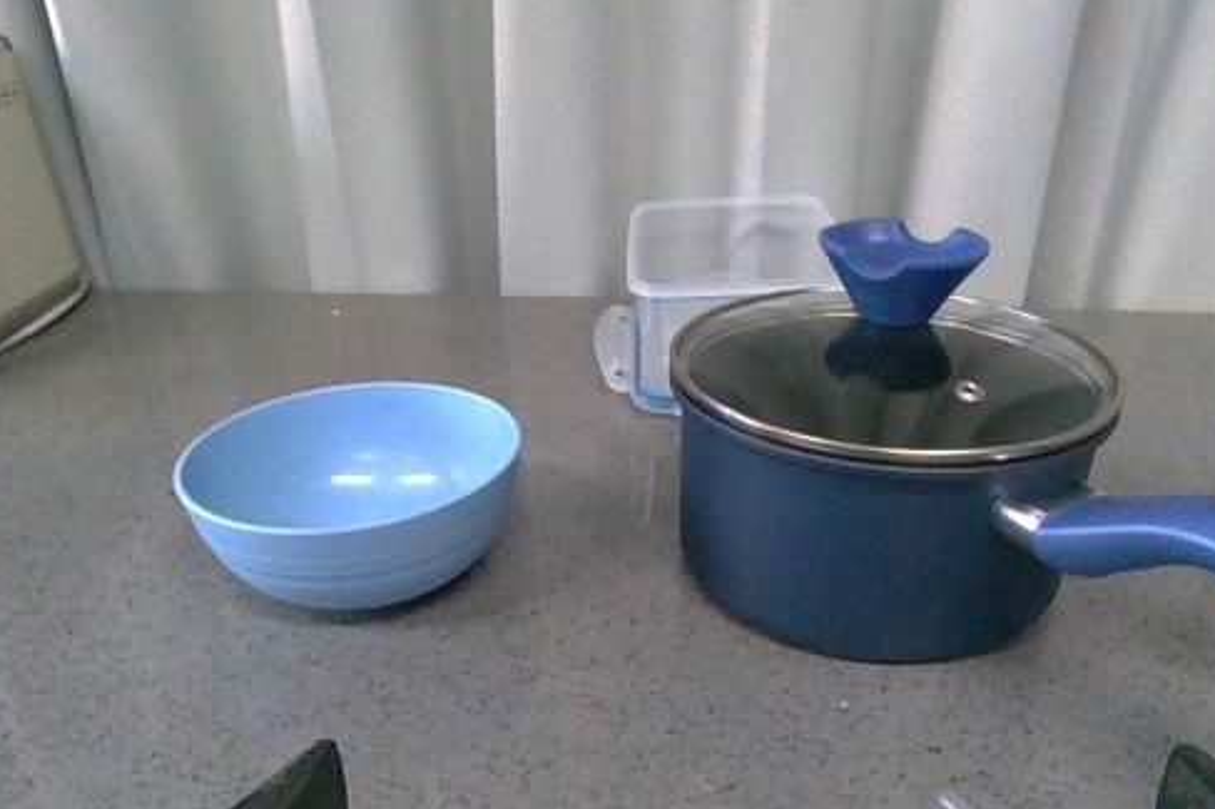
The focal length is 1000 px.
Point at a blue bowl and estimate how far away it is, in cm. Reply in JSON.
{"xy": [342, 496], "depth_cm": 44.8}
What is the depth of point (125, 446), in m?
0.533
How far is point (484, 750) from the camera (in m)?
0.330
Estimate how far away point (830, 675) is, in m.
0.363
